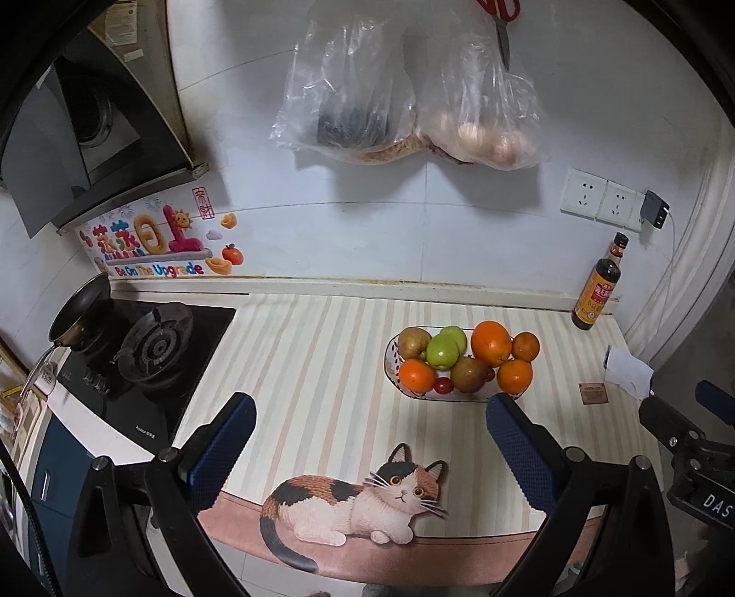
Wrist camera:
What's the distance from my viewpoint to the spot at (481, 183)? [cm] Round it. Spell it out.
Forty-two centimetres

So how far away from us is the spot at (483, 301) in this picture? [cm] Round it. Spell it out.
Fifty-nine centimetres

Tell me which of the spot at (386, 250) and the spot at (313, 531) is more distant from the lens.
The spot at (386, 250)

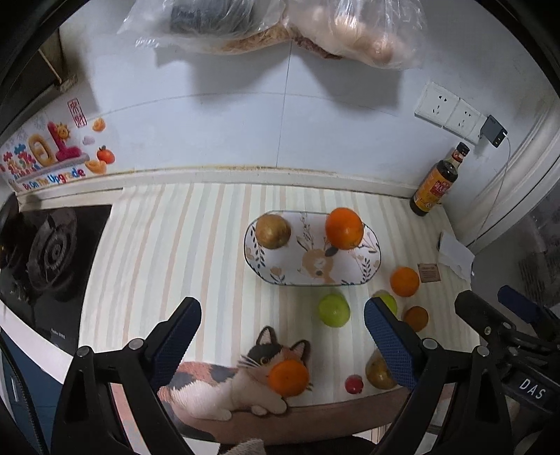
What's the distance from my viewpoint to the spot at (230, 393)? [cm] Round it. Spell it out.
Twenty-eight centimetres

So how far away from us is the spot at (384, 254) in this picture? [cm] Round it. Spell it out.
Forty-four centimetres

Tell me which of the spot at (375, 205) and the spot at (214, 347) is more distant from the lens.
The spot at (375, 205)

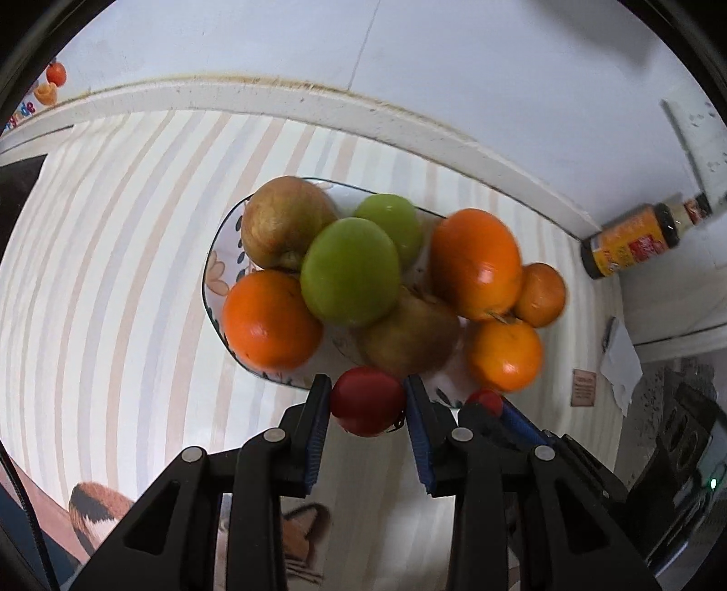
What's the distance from my viewpoint to the spot at (251, 217)? [cm] Round it. Spell it out.
Fifteen centimetres

So how far away from us is the spot at (299, 214) in this picture? [cm] Round it. Spell it out.
Fifteen centimetres

Tell me which of the spot at (353, 282) and the spot at (495, 257) is more distant from the lens.
The spot at (495, 257)

